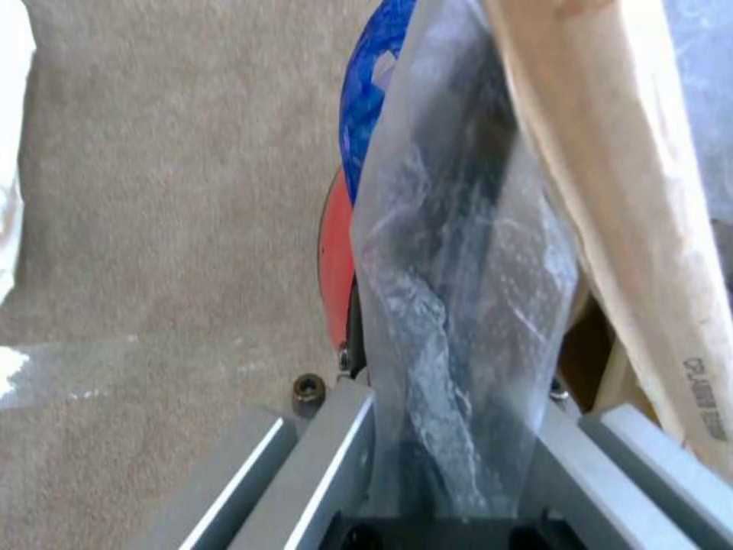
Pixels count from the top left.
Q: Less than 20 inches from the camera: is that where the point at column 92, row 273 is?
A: yes
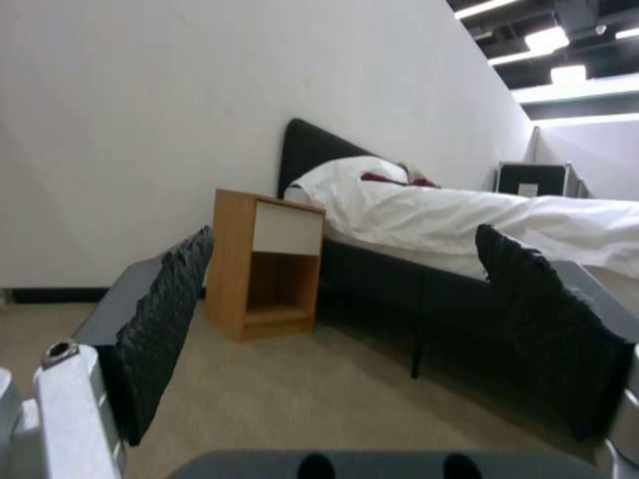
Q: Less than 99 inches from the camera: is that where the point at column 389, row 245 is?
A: yes
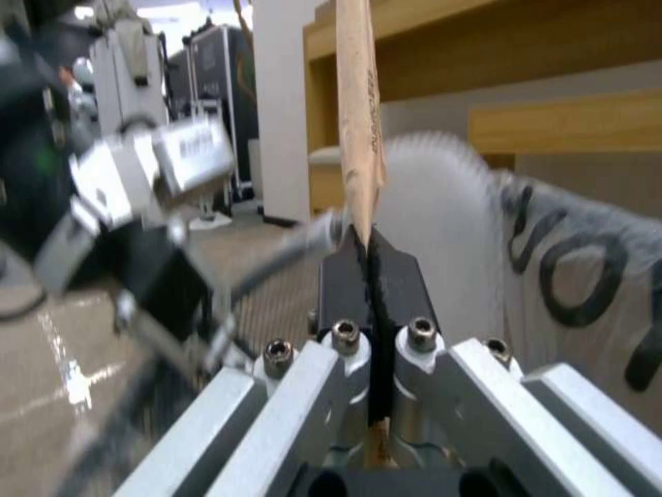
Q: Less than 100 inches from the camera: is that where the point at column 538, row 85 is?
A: yes
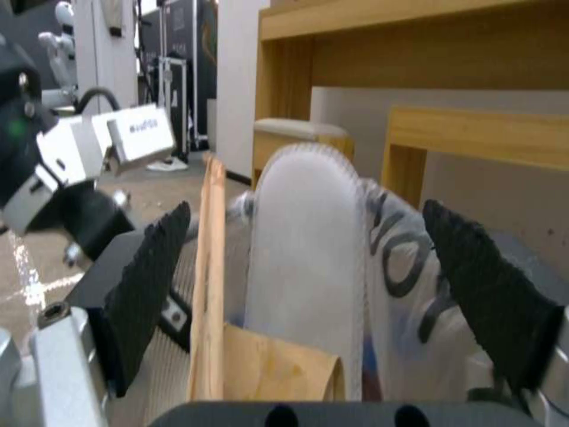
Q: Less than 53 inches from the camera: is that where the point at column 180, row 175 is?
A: no
